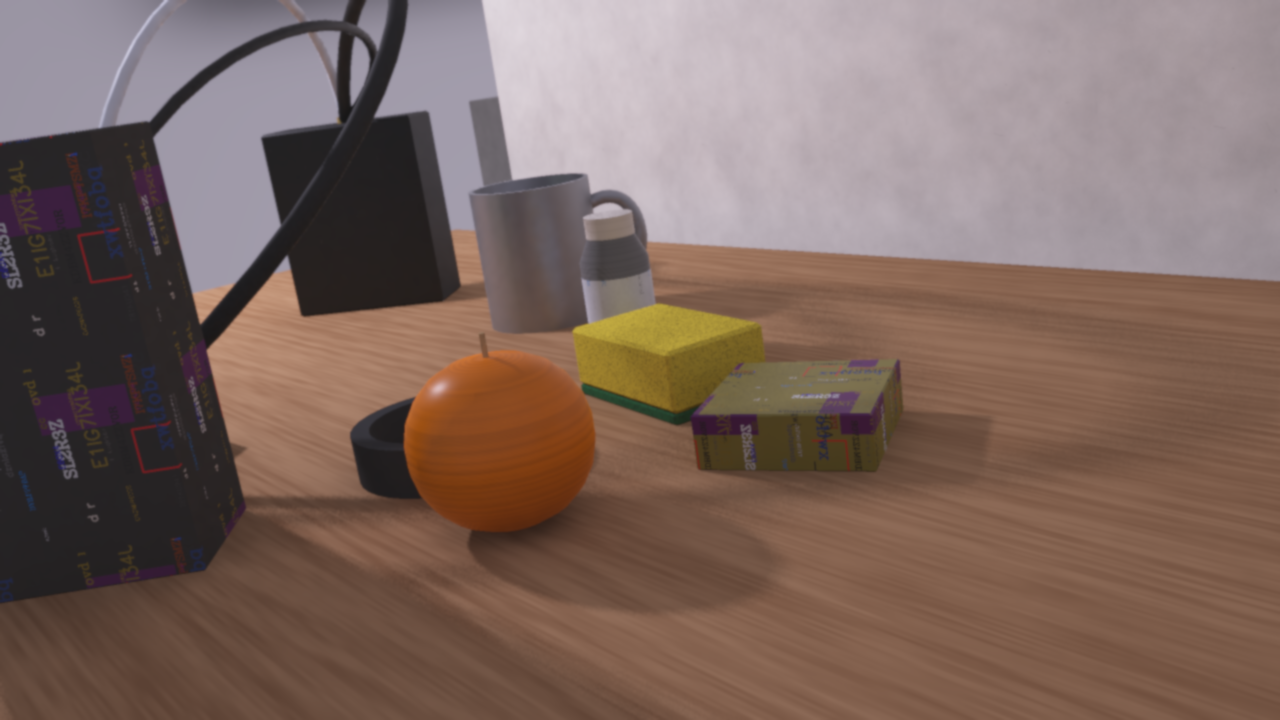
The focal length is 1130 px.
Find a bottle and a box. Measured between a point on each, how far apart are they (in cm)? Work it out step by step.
Bottle: pixel (614, 266), depth ≈ 67.5 cm
Box: pixel (800, 416), depth ≈ 48.0 cm
Difference in the image plane ≈ 11.5 cm
Depth difference = 67.5 - 48.0 = 19.5 cm
Straight-line distance = √(difference in the image plane² + depth difference²) = √(11.5² + 19.5²) = 22.6 cm
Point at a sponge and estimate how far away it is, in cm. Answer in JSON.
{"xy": [663, 358], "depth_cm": 56.0}
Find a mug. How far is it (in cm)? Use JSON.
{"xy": [538, 248], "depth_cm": 78.5}
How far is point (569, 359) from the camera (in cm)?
72.0
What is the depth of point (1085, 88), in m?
0.83
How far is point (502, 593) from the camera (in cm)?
41.6
